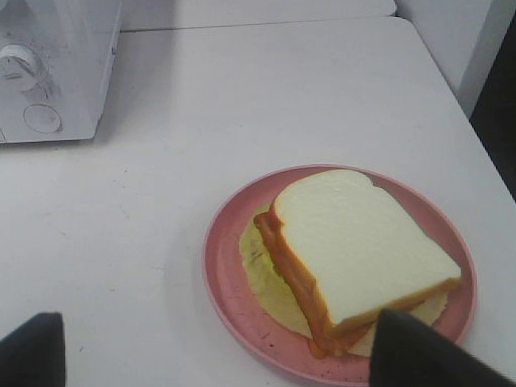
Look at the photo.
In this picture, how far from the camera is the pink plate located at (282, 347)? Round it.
37 cm
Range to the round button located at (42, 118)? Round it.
50 cm
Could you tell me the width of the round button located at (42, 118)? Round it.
4 cm
